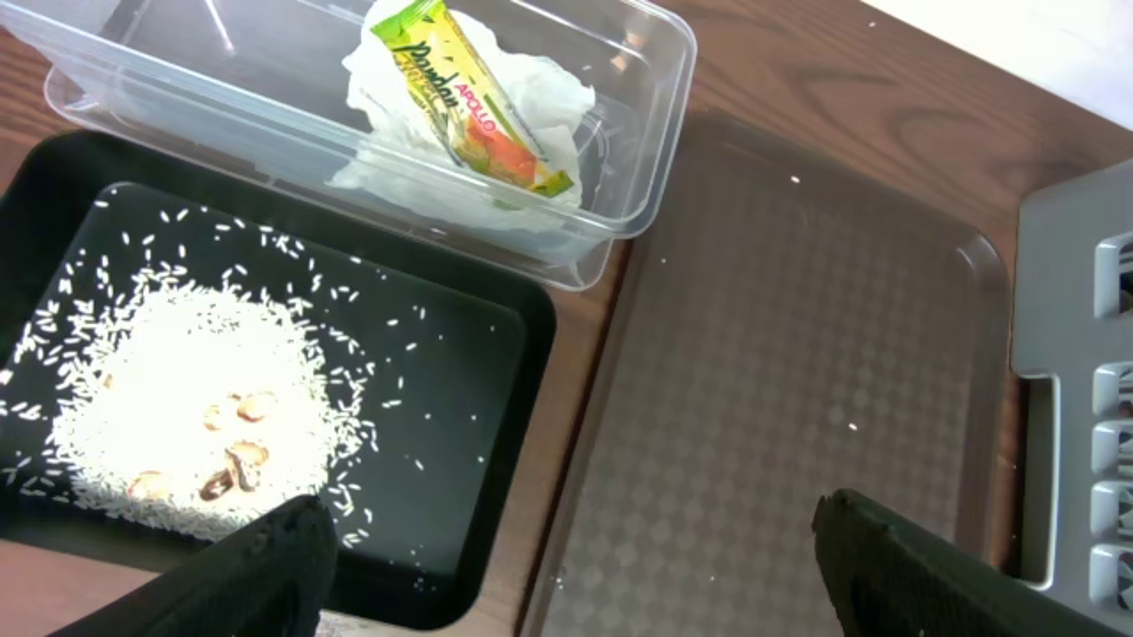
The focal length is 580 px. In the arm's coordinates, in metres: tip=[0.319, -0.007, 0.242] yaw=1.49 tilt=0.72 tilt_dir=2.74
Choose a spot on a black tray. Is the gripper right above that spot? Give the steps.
Black tray: pixel (411, 574)
Spot straight below the gripper: (452, 468)
Offset right in the picture: about -0.019 m
Offset up in the picture: about -0.057 m
Picture right, in the arm's axes = (cos(yaw), sin(yaw)) = (cos(1.49), sin(1.49)) = (0.081, 0.997)
Picture up, in the arm's axes = (-sin(yaw), cos(yaw)) = (-0.997, 0.081)
Move = offset right * picture right + offset up * picture up = -0.019 * (0.081, 0.997) + (-0.057) * (-0.997, 0.081) = (0.055, -0.024) m
Target = tip + move = (0.319, -0.007) + (0.055, -0.024) = (0.374, -0.031) m
Length of the move = sqrt(0.055^2 + (-0.024)^2) = 0.060 m
Lined up (within 0.02 m)? 0.060 >= 0.02, so no
